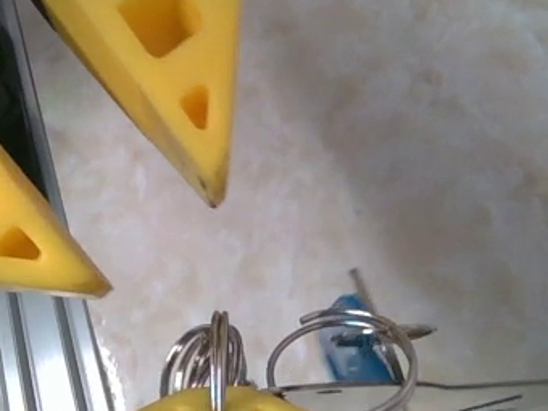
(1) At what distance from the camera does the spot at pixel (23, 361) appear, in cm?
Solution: approximately 37.4cm
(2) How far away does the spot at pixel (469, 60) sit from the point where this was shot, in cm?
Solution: approximately 43.3cm
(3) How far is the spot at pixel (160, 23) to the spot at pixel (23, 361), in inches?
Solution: approximately 13.0in
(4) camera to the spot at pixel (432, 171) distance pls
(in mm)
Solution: approximately 397mm
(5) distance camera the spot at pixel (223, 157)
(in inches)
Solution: approximately 3.8in
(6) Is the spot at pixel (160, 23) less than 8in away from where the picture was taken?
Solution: yes
